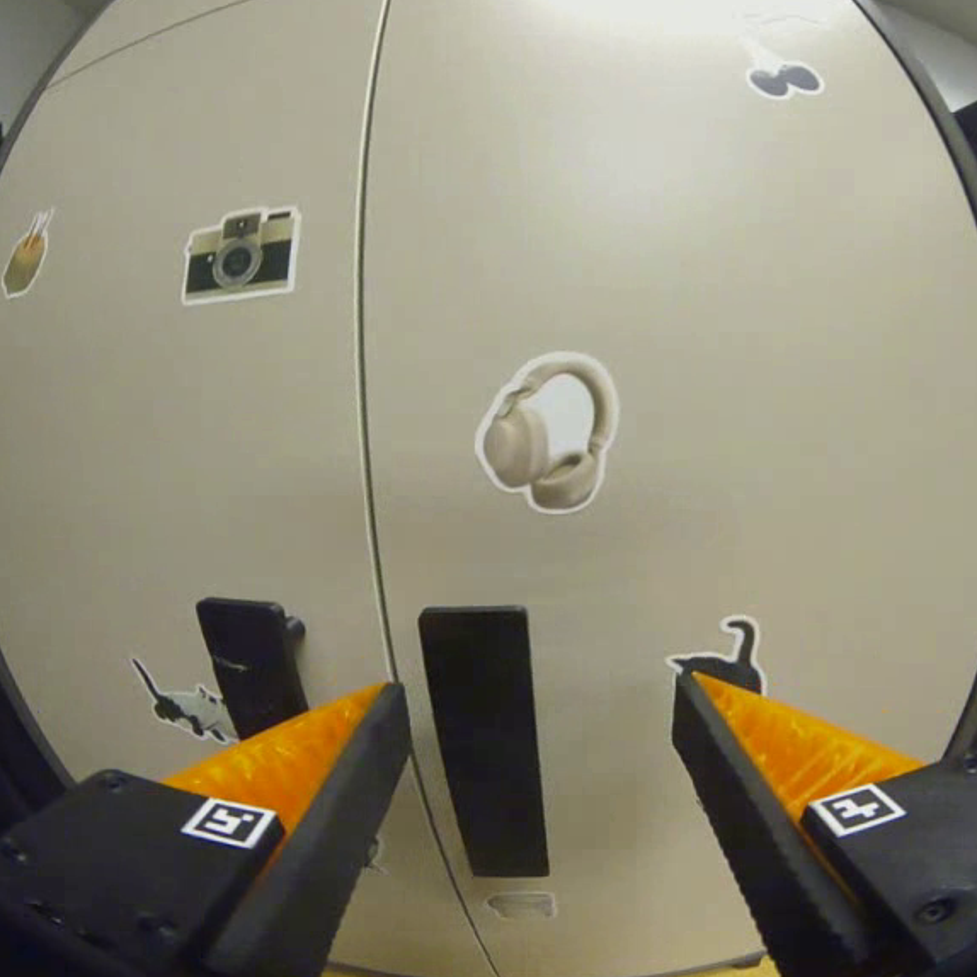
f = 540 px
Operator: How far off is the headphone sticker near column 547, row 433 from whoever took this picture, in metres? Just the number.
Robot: 0.167
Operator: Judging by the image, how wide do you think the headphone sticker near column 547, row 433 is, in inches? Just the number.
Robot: 1.6
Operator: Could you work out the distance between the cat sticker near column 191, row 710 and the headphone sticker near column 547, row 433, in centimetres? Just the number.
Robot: 20.6
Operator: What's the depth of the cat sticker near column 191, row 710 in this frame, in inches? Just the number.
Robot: 6.9
